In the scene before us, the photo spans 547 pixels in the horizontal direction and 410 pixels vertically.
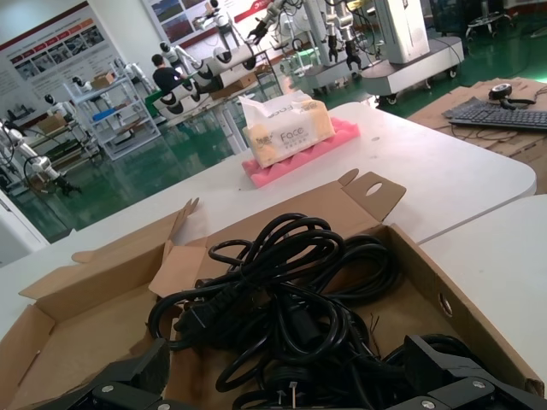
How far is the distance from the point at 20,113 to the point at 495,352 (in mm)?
8191

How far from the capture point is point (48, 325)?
1.699 ft

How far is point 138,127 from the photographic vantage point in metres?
6.008

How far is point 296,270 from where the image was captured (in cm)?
29.7

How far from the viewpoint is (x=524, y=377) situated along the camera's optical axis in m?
0.180

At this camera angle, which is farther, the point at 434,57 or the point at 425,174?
the point at 434,57

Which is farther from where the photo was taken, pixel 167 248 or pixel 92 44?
pixel 92 44

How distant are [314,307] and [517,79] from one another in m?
1.787

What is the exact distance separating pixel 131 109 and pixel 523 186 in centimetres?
650.5

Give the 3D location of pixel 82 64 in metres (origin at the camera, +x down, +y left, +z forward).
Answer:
(-2.725, 3.685, 6.338)

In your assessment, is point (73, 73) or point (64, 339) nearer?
point (64, 339)

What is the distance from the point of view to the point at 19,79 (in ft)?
20.464

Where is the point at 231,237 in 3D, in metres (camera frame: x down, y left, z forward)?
(0.049, 0.068, 0.524)

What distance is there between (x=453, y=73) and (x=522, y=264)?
8.192 feet

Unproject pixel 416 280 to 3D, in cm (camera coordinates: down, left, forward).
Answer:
(6.8, -12.9, 30.4)

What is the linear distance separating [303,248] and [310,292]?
4.3 cm

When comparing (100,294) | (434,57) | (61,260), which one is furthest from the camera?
(434,57)

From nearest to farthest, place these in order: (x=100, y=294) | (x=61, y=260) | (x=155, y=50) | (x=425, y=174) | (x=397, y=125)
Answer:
(x=425, y=174), (x=100, y=294), (x=397, y=125), (x=61, y=260), (x=155, y=50)

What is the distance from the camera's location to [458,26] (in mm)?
3026

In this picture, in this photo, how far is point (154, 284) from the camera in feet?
1.277

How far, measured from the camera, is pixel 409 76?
2.264m

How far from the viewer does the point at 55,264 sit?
30.25 inches

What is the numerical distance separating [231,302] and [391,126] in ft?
1.624
